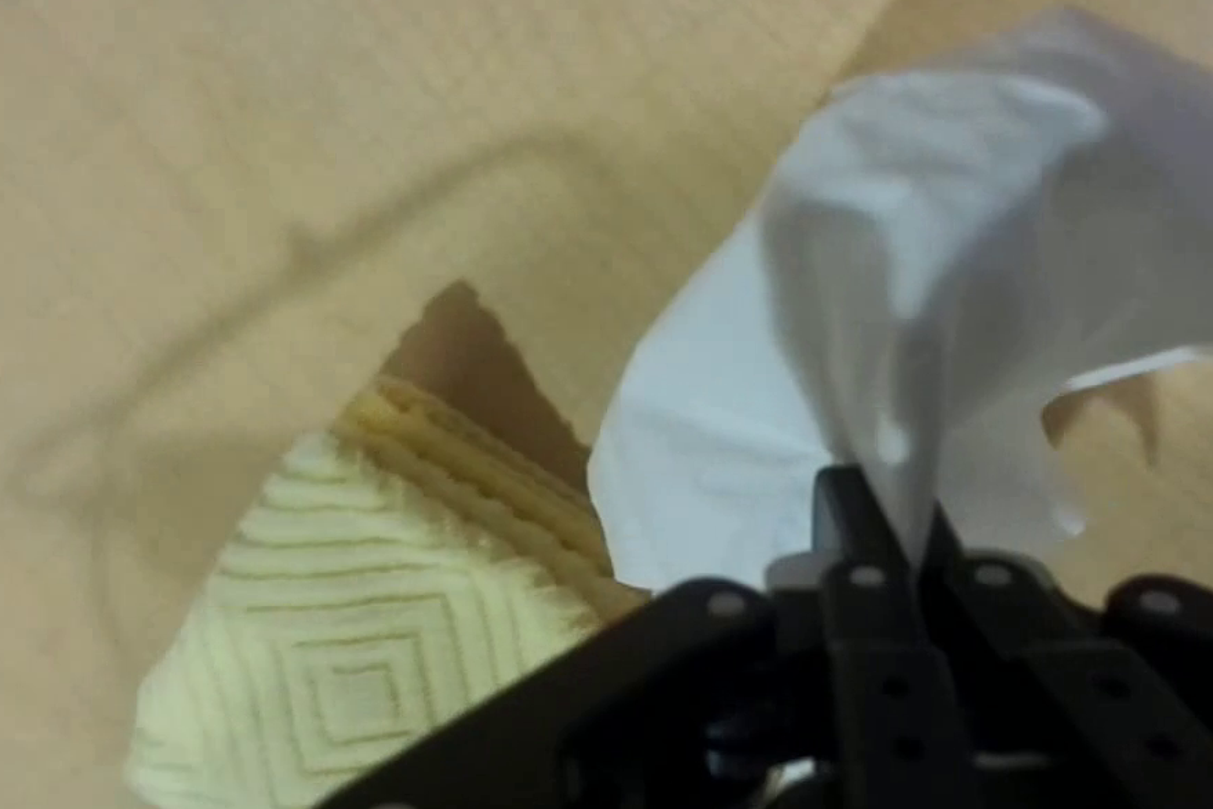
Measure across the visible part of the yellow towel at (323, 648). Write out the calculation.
Real size: about 16.2 cm
Edges: (152, 801), (532, 464)
Size in the image = sqrt((532 - 152)^2 + (801 - 464)^2) = 508 px
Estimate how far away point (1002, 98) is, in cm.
15.9
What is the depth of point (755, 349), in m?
0.173
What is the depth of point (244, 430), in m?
0.345
